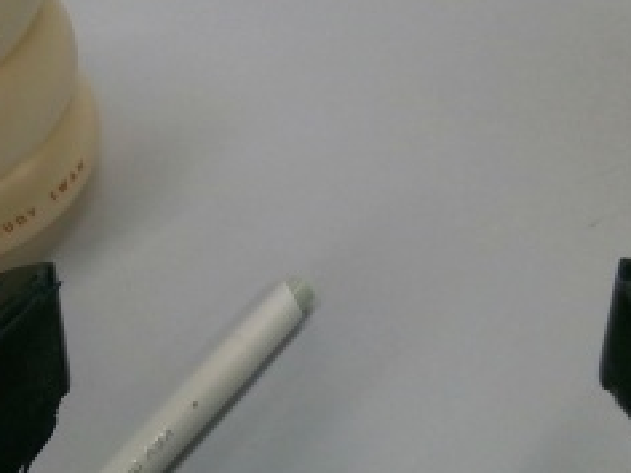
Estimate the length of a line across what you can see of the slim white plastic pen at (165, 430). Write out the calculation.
Actual size ≈ 1.2 cm
Edge pixels: (152, 418), (183, 447)
Apparent size = √((183 − 152)² + (447 − 418)²) = 42 px
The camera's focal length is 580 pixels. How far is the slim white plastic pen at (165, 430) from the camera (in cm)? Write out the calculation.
Depth = focal length × actual size / apparent size = 580 × 1.2 / 42 = 16.6 cm
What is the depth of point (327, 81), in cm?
24.8
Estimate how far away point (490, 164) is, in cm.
22.7
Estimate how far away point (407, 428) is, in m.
0.172
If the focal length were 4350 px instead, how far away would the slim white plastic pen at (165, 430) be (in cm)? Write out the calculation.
Depth = focal length × actual size / apparent size = 4350 × 1.2 / 42 = 124.3 cm
